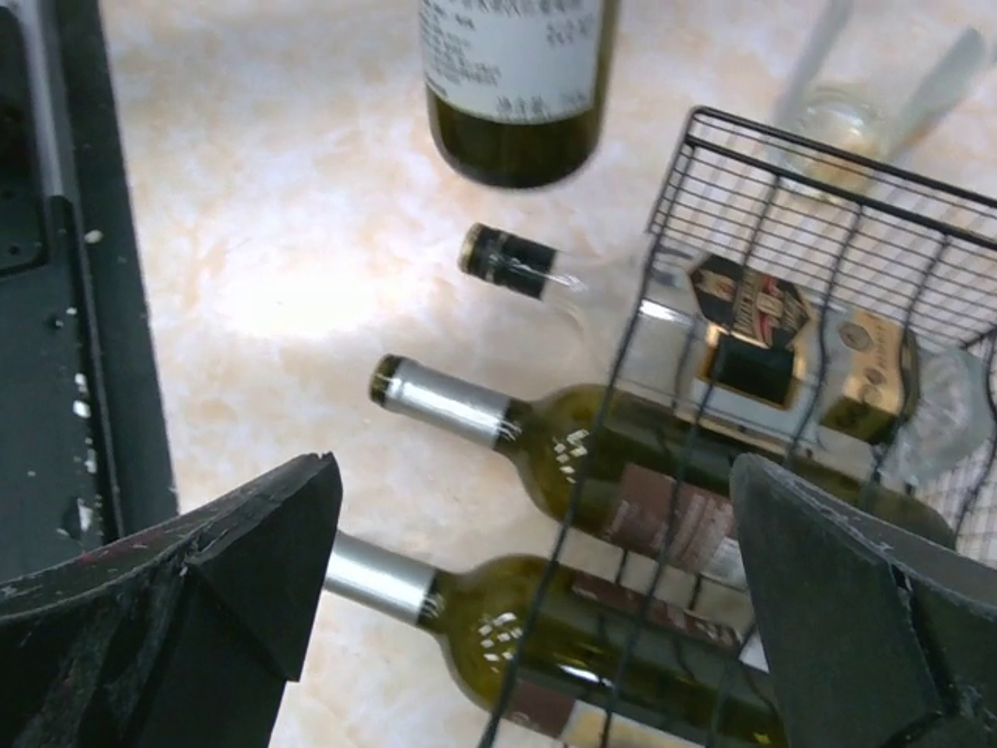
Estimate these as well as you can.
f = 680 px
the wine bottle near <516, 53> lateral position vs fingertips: left by 6 millimetres
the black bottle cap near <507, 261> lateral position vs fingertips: left by 17 millimetres
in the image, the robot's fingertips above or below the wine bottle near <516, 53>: below
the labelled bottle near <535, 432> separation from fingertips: 181 millimetres
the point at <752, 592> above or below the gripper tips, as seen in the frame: below
